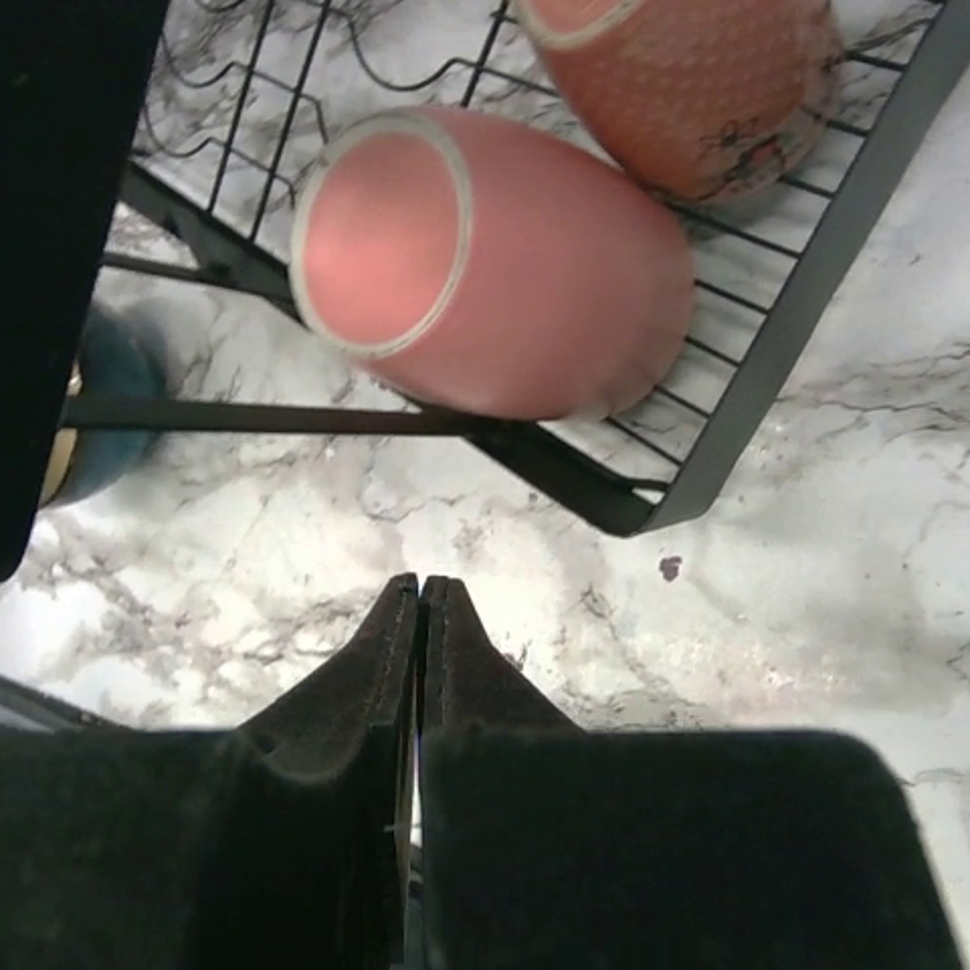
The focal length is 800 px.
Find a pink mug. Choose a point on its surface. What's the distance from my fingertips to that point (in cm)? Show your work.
Where the fingertips would meet: at (434, 595), depth ≈ 14.9 cm
Pink mug: at (479, 261), depth ≈ 17.1 cm
Forward = object depth − fingertip depth = 17.1 − 14.9 = 2.2 cm
Right of the fingertips ≈ 0.9 cm
Down from the fingertips ≈ -6.9 cm
Total distance = √(forward² + right² + down²) = √(2.2² + 0.9² + (-6.9)²) = 7.3 cm
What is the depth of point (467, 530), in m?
0.33
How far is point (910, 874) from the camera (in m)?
0.03
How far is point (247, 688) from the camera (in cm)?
42.0
